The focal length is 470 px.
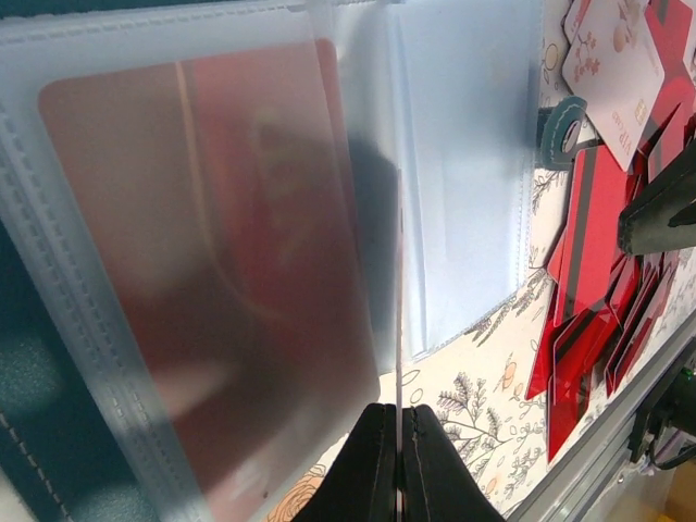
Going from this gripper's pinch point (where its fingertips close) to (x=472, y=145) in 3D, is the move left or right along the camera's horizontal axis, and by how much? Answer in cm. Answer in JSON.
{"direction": "right", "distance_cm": 2.3}

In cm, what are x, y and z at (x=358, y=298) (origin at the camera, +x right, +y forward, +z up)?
(0.3, 11.0, -0.9)

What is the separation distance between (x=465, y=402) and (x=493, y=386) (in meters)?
0.021

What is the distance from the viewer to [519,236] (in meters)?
0.154

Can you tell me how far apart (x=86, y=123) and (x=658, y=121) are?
266 mm

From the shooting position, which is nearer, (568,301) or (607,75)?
(607,75)

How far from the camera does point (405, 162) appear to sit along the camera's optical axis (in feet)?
0.360

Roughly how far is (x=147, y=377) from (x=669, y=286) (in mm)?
422

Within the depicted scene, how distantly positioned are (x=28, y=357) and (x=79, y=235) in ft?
0.061

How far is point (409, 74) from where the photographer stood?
0.338 feet

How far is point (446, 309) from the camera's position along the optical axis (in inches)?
5.43

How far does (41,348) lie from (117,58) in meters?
0.042

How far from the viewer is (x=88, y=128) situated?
0.219ft

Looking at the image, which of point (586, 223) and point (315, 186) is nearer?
point (315, 186)

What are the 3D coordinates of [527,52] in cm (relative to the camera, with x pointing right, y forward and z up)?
(5.0, 12.7, 5.8)

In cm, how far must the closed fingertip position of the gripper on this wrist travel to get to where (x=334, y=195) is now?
4.9

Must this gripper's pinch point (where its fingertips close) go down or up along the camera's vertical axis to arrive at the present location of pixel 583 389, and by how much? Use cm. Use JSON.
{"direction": "down", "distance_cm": 4.9}

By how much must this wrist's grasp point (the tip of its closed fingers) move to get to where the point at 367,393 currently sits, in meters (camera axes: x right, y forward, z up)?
(-0.006, 0.027, 0.000)

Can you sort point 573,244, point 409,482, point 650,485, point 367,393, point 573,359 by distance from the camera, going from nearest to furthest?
point 409,482 < point 367,393 < point 573,244 < point 573,359 < point 650,485

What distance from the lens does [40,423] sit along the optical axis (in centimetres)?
7.4

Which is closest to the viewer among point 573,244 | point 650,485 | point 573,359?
point 573,244

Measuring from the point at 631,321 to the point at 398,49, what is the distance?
0.283 meters

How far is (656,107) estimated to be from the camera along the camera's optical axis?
0.226 m

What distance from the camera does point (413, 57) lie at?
0.103m

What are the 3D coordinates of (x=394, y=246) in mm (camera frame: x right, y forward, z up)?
(11, 114, 4)

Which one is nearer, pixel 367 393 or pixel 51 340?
pixel 51 340

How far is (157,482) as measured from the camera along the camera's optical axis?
8.6cm
